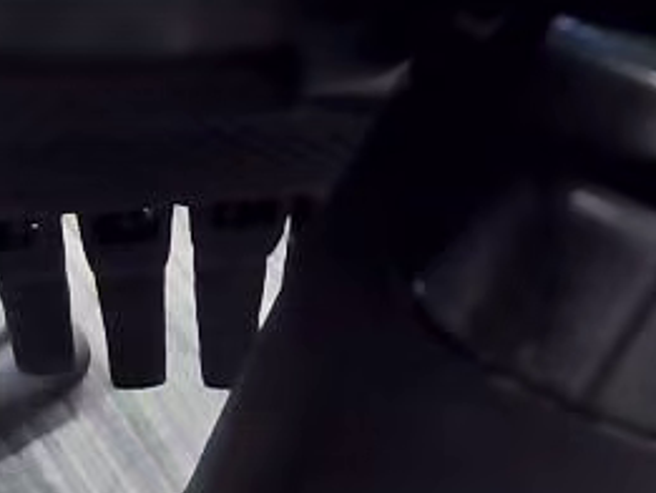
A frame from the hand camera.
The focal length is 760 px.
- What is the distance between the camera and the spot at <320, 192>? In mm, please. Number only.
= 86
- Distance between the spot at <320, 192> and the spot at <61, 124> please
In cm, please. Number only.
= 3.0
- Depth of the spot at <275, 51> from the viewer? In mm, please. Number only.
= 56
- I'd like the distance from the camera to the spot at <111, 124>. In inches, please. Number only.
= 2.6
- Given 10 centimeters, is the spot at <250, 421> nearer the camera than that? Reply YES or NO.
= YES
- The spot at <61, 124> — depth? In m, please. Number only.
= 0.065
